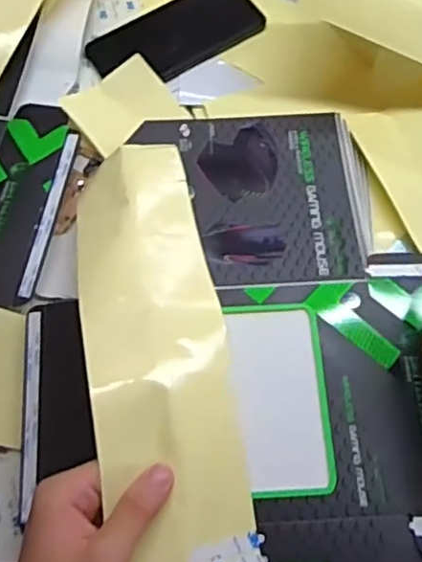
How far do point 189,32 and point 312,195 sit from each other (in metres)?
0.224

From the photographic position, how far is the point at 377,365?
0.446m

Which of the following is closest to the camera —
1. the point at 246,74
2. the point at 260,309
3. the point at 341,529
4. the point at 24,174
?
the point at 341,529

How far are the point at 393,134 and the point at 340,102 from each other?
6.1cm

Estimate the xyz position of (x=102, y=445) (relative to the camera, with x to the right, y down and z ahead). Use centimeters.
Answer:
(-6.3, 9.6, 38.7)

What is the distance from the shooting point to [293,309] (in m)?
0.461

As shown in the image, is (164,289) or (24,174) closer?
(164,289)

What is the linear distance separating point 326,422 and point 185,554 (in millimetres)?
121

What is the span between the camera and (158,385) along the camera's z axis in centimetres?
40.0

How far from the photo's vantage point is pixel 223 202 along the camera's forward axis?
0.501 metres

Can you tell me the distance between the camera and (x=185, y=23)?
2.016ft

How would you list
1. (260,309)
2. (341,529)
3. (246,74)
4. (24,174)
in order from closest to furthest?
(341,529), (260,309), (24,174), (246,74)

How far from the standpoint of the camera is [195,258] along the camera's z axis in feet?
1.522

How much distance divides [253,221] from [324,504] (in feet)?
0.671

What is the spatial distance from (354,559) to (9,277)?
0.305m

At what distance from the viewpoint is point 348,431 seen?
1.398 feet

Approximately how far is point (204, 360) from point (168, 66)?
0.306 meters

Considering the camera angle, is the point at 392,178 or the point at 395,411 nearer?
the point at 395,411

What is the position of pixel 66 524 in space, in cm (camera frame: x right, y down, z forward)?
(-7.9, 13.3, 36.6)

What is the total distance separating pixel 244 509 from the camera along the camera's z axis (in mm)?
402

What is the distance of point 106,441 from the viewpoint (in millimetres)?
388

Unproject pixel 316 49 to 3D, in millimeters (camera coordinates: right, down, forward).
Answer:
(98, -216, 594)

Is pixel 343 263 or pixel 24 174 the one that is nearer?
pixel 343 263
